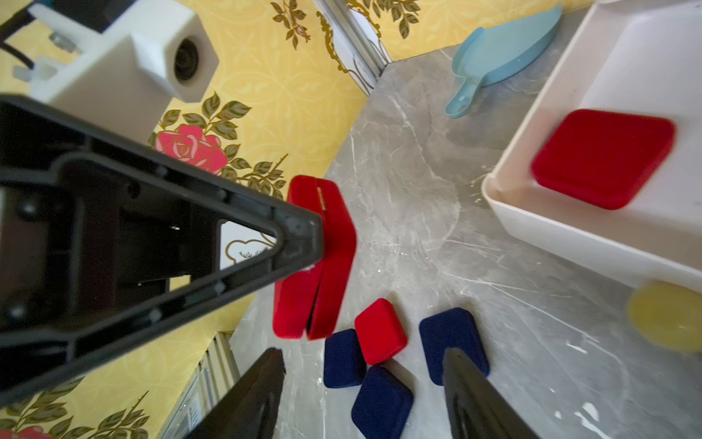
Okay, pixel [389, 219] versus pixel [106, 39]: which one's closer to the camera? -> Pixel [106, 39].
distance from camera to pixel [111, 342] (metres)? -> Approximately 0.060 metres.
depth from camera for pixel [254, 120]
Give it in metres. -> Approximately 0.517 metres.
Do you think pixel [288, 323] or pixel [312, 363] is closer to the camera? -> Pixel [288, 323].
Quick one: depth of pixel [282, 72] (metres)? -> Approximately 0.530 metres.
In three-dimensional space, how far apart are pixel [111, 342] and pixel [282, 72] (metres)? -> Approximately 0.581 metres.
I'd like to know the distance between pixel [312, 363] and pixel [288, 323]. Give it in metres. -> Approximately 0.308 metres.
